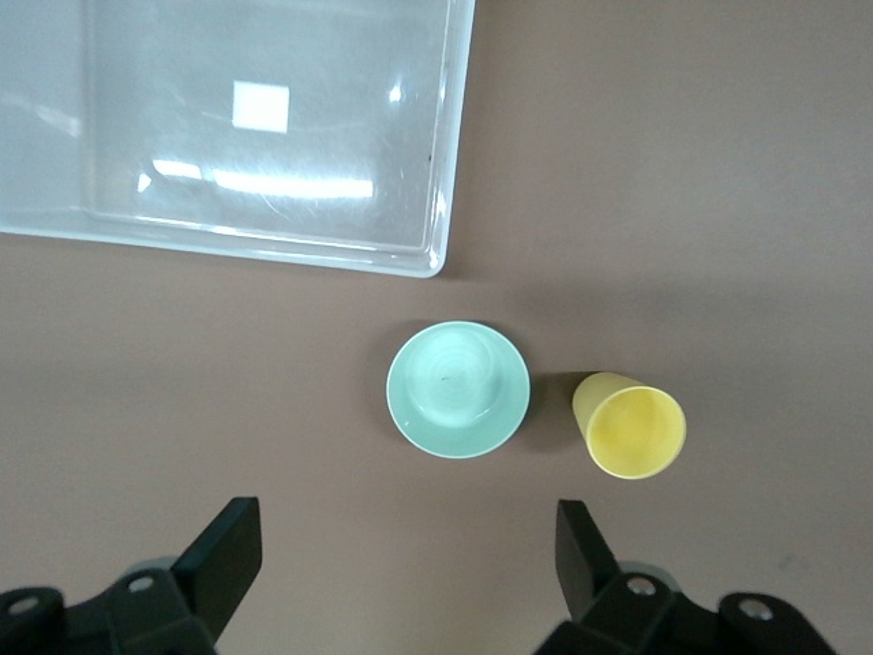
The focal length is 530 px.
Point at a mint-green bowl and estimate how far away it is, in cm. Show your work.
Pixel: (459, 381)
Edges: (386, 390), (529, 390)
Size in pixels = 529 − 386 = 143 px
Real size ≈ 12.4 cm
Distance = focal length × real size ÷ size in pixels = 530 × 12.4 ÷ 143 = 46.0 cm
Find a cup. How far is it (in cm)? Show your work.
Pixel: (632, 422)
Edges: (607, 473), (642, 384)
Size in pixels = √((642 − 607)² + (473 − 384)²) = 96 px
Real size ≈ 7.9 cm
Distance = focal length × real size ÷ size in pixels = 530 × 7.9 ÷ 96 = 43.6 cm
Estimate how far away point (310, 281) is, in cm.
46.5
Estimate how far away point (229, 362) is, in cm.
47.7
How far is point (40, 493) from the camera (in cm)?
49.7
